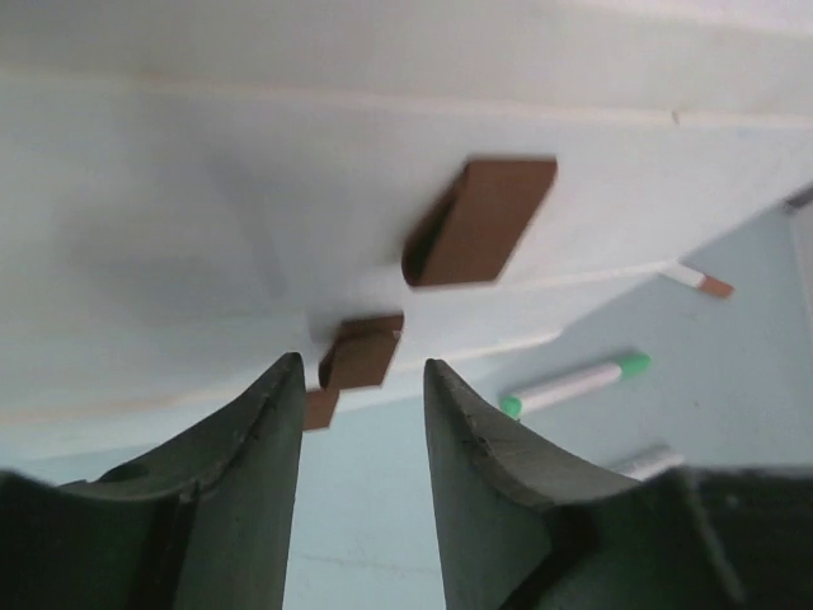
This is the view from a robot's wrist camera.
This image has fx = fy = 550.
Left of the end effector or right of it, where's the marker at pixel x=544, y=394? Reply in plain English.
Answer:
Aligning the TCP with the marker at pixel x=544, y=394 requires a shift to the right.
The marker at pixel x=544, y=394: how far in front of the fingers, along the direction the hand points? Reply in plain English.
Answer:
Along where the gripper points, the separation between its tips and the marker at pixel x=544, y=394 is 9.0 cm.
